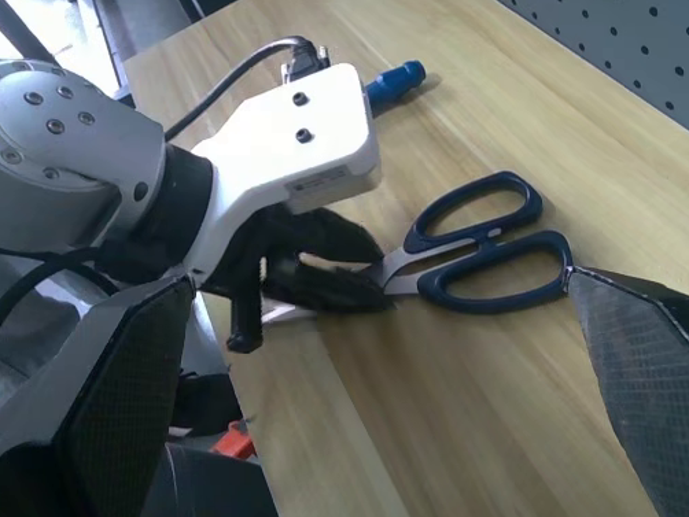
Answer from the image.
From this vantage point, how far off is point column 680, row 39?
0.285 m.
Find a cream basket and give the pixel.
The camera can't see the cream basket from here.
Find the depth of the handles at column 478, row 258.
0.286 m from the camera.
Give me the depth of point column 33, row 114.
The camera is 0.183 m from point column 33, row 114.
